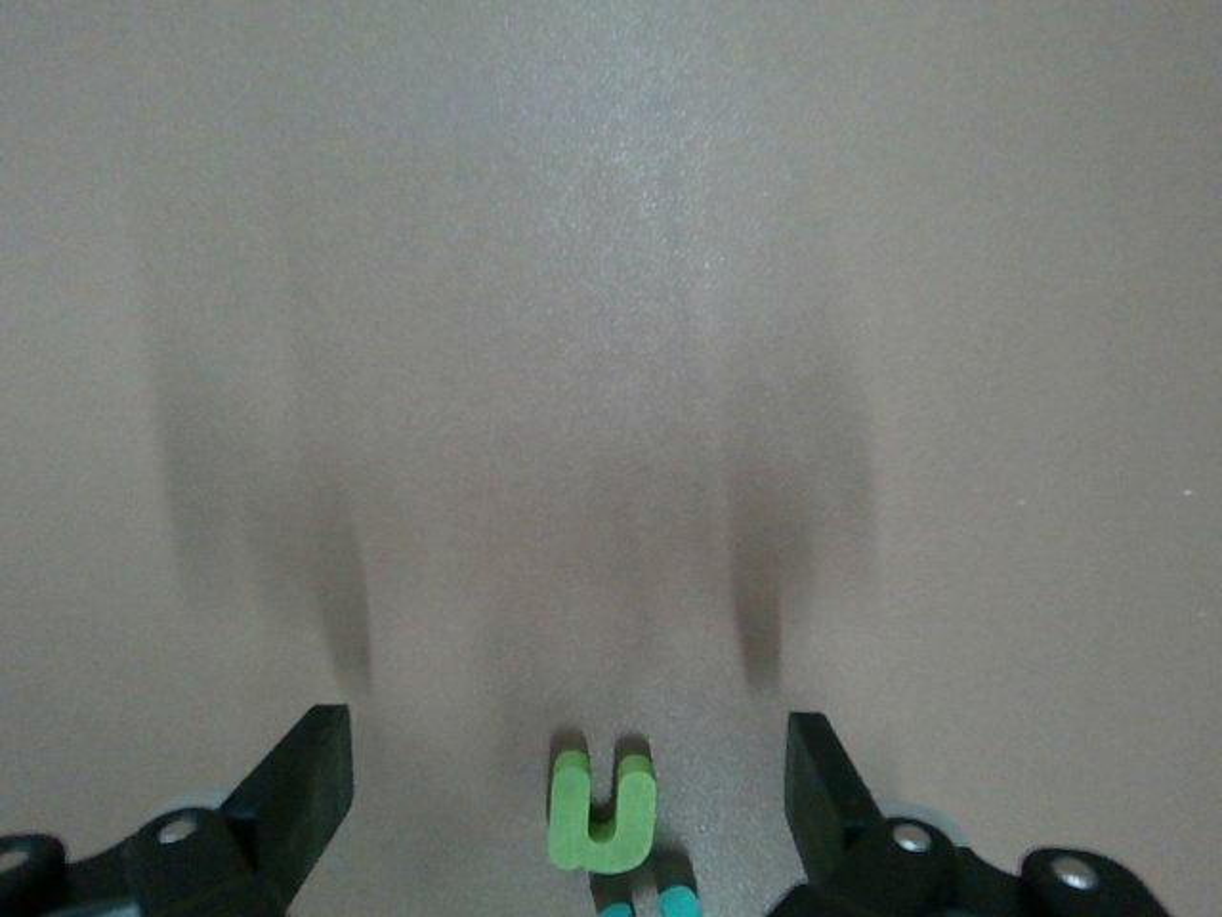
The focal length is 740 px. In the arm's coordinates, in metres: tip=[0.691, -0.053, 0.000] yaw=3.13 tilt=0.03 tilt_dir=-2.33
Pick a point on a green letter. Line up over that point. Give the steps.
Green letter: pixel (604, 849)
Spot straight below the gripper: (571, 738)
Offset right in the image ≈ 0.007 m
Offset up in the image ≈ -0.022 m
Image right, in the arm's axes = (cos(yaw), sin(yaw)) = (cos(3.13), sin(3.13)) = (-1.000, 0.012)
Image up, in the arm's axes = (-sin(yaw), cos(yaw)) = (-0.012, -1.000)
Move = offset right × image right + offset up × image up = 0.007 × (-1.000, 0.012) + (-0.022) × (-0.012, -1.000) = (-0.007, 0.022) m
Goal = tip + move = (0.691, -0.053) + (-0.007, 0.022) = (0.684, -0.031) m
Distance to move = √((-0.007)² + 0.022²) = 0.023 m
Lined up before the move (within 0.02 m)? 0.023 ≥ 0.02, so no
